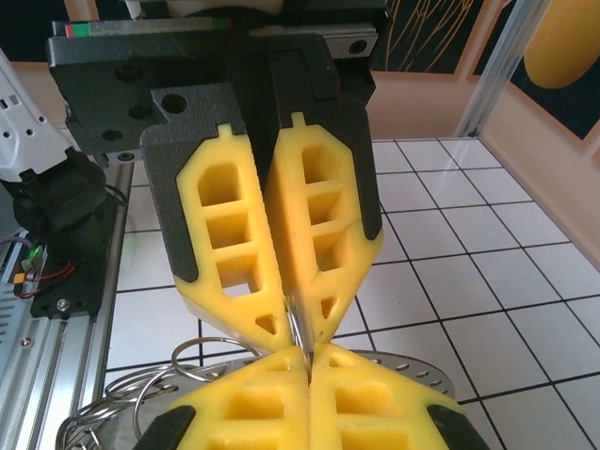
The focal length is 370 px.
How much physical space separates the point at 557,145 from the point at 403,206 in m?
0.321

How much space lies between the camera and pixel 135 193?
0.577m

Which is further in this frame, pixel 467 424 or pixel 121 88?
pixel 121 88

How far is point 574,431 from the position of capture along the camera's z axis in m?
0.401

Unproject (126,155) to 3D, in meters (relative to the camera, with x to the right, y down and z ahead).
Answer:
(-0.061, -0.024, 0.130)

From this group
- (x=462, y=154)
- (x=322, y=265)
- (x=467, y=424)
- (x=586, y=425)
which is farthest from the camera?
(x=462, y=154)

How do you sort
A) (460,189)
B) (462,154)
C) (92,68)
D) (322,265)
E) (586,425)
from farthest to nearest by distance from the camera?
(462,154) → (460,189) → (586,425) → (322,265) → (92,68)

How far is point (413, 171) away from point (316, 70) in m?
0.638

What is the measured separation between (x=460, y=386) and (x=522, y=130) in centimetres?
56.5

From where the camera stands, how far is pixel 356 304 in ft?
1.586

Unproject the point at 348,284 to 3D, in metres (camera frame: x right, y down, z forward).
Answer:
(0.013, 0.016, 0.101)

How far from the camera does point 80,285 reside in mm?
444

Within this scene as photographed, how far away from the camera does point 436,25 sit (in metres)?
0.695

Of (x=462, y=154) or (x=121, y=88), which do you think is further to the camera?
(x=462, y=154)

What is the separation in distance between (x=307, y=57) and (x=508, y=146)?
2.711 feet

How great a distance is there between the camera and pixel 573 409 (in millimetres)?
417

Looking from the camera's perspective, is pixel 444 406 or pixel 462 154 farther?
pixel 462 154

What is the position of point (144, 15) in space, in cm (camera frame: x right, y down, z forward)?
(-4.5, -6.1, 10.8)

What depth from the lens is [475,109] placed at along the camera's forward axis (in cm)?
83.4

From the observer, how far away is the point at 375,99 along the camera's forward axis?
77.9 cm

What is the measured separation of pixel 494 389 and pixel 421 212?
29.2 cm

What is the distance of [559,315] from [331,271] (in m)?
0.547

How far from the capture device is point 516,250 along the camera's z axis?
0.585 metres
